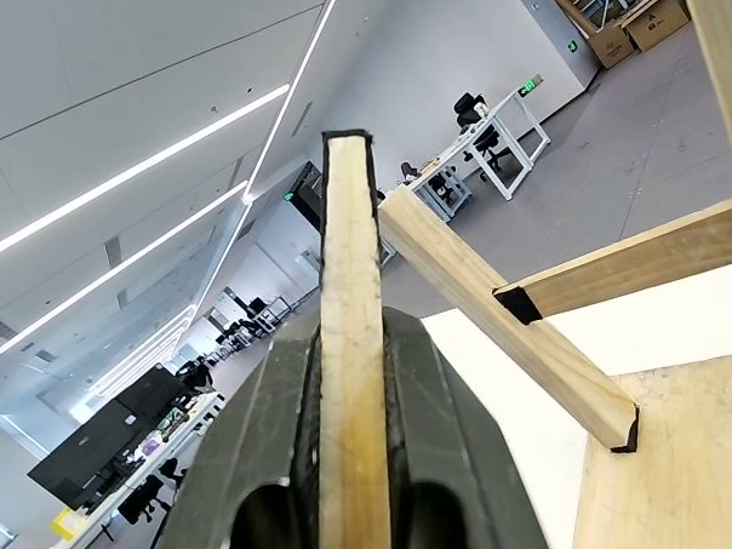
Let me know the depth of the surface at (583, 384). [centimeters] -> Around 23.1 cm.
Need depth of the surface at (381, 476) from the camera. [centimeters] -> Around 6.5 cm.
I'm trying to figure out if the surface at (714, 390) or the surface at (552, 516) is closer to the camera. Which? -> The surface at (714, 390).
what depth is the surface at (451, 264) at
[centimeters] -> Around 23.7 cm.
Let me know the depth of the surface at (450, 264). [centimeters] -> Around 23.7 cm.
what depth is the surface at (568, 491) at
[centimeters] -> Around 25.8 cm.
